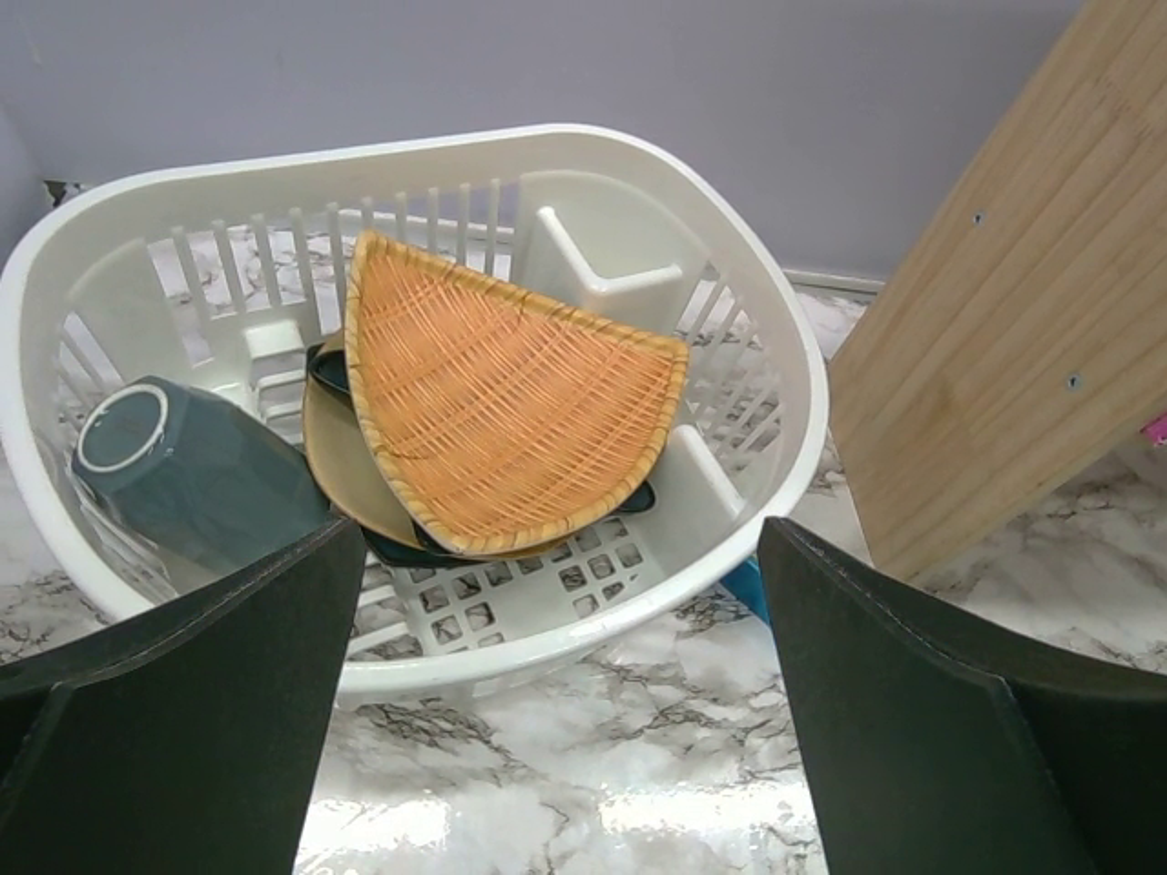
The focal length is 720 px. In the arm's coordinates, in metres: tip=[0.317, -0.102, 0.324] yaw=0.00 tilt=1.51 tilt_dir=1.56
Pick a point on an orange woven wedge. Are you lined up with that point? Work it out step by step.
Orange woven wedge: at (493, 392)
Going straight down, the gripper lands at: (468, 802)
Error right in the picture ≈ -0.011 m (measured parallel to the ground, though from here the point appears right of the landing spot)
Error up in the picture ≈ 0.228 m
Picture right, in the arm's axes = (cos(yaw), sin(yaw)) = (cos(0.00), sin(0.00)) = (1.000, 0.000)
Picture up, in the arm's axes = (-sin(yaw), cos(yaw)) = (0.000, 1.000)
Move = error right × picture right + error up × picture up = -0.011 × (1.000, 0.000) + 0.228 × (0.000, 1.000) = (-0.011, 0.228) m
Target = tip + move = (0.317, -0.102) + (-0.011, 0.228) = (0.306, 0.126) m
Distance to move = √((-0.011)² + 0.228²) = 0.228 m
Lined up (within 0.02 m)? 0.228 ≥ 0.02, so no
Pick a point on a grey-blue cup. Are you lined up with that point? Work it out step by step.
Grey-blue cup: at (174, 474)
Going straight down, the gripper lands at: (468, 802)
Error right in the picture ≈ -0.153 m
Error up in the picture ≈ 0.108 m
Picture right, in the arm's axes = (cos(yaw), sin(yaw)) = (cos(0.00), sin(0.00)) = (1.000, 0.000)
Picture up, in the arm's axes = (-sin(yaw), cos(yaw)) = (0.000, 1.000)
Move = error right × picture right + error up × picture up = -0.153 × (1.000, 0.000) + 0.108 × (0.000, 1.000) = (-0.153, 0.108) m
Target = tip + move = (0.317, -0.102) + (-0.153, 0.108) = (0.164, 0.006) m
Distance to move = √((-0.153)² + 0.108²) = 0.187 m
Lined up (within 0.02 m)? 0.187 ≥ 0.02, so no
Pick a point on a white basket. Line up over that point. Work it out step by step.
White basket: at (784, 392)
Going straight down, the gripper lands at: (468, 802)
Error right in the picture ≈ 0.158 m
Error up in the picture ≈ 0.202 m
Picture right, in the arm's axes = (cos(yaw), sin(yaw)) = (cos(0.00), sin(0.00)) = (1.000, 0.000)
Picture up, in the arm's axes = (-sin(yaw), cos(yaw)) = (0.000, 1.000)
Move = error right × picture right + error up × picture up = 0.158 × (1.000, 0.000) + 0.202 × (0.000, 1.000) = (0.158, 0.202) m
Target = tip + move = (0.317, -0.102) + (0.158, 0.202) = (0.475, 0.100) m
Distance to move = √(0.158² + 0.202²) = 0.256 m
Lined up already (within 0.02 m)? 0.256 ≥ 0.02, so no
